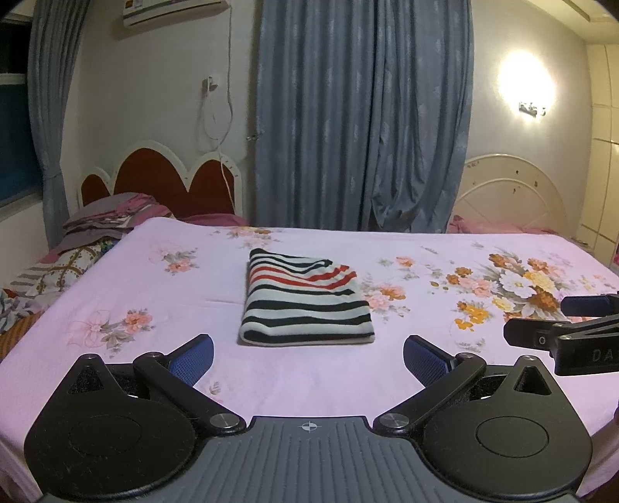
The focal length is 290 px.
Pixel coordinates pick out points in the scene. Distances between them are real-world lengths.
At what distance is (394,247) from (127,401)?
2.834 ft

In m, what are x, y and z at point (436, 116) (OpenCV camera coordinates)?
(0.842, -1.022, 1.613)

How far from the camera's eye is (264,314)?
1.529ft

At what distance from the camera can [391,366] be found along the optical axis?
418 mm

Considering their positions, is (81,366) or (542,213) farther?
(542,213)

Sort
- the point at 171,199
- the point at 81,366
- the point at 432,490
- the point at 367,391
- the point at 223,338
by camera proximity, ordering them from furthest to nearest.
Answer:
the point at 171,199 → the point at 223,338 → the point at 367,391 → the point at 81,366 → the point at 432,490

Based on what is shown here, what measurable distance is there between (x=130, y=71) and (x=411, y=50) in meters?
2.036

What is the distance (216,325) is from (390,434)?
470 millimetres

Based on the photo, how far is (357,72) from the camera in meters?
1.542

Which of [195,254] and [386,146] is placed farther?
[386,146]

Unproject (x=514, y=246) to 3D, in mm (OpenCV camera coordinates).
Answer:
(767, -84, 892)

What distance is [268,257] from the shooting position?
0.645 m

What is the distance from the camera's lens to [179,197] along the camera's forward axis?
186.0cm

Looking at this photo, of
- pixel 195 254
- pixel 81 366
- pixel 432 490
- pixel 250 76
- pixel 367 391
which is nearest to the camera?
pixel 432 490

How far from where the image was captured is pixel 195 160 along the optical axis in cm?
181.4

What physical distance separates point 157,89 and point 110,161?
0.657 m

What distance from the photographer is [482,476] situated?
3.8cm

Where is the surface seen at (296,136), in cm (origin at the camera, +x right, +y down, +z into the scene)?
(-8.6, -86.1, 174.5)

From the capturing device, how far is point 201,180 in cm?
183.5

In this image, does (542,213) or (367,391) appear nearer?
(367,391)

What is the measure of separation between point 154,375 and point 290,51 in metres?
2.001

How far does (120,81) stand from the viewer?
1508mm

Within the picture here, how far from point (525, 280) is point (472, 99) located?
5.705 ft
